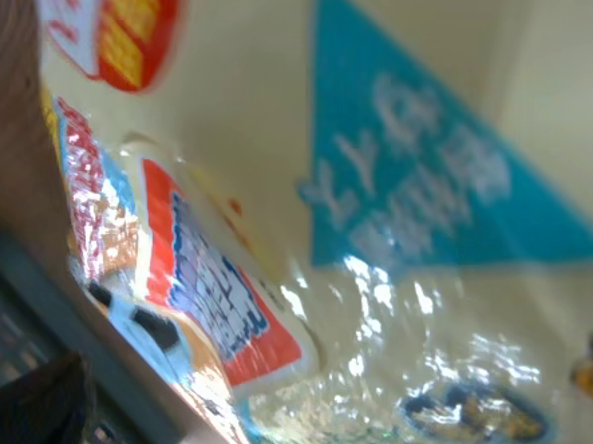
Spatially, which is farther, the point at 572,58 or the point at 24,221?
the point at 24,221

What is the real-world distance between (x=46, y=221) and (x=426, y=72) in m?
0.29

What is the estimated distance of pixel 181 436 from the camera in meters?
0.49

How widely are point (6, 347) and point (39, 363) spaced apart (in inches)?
1.31

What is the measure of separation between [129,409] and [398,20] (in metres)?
0.51

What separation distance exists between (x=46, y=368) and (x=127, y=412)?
17.54 inches

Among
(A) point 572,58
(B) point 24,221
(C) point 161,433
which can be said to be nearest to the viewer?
(A) point 572,58

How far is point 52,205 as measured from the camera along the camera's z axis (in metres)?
0.26

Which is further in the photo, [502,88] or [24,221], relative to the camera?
[24,221]

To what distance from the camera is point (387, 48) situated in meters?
0.07

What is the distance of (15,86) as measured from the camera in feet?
0.60

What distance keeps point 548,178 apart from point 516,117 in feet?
0.04

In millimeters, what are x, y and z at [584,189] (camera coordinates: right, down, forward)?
(43, -5, 63)

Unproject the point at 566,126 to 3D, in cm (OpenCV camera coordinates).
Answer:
(3.8, -1.4, 6.1)

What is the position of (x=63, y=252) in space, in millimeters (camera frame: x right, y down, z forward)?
(-168, 22, 313)

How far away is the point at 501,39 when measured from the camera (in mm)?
60

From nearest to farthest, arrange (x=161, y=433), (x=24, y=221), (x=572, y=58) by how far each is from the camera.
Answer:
(x=572, y=58) < (x=24, y=221) < (x=161, y=433)

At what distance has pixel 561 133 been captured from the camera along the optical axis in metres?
0.06

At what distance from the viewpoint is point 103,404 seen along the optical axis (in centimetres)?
44.7

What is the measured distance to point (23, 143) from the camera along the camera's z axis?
223mm

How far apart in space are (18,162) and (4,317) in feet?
0.71

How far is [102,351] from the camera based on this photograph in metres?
0.45

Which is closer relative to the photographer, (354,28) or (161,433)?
(354,28)
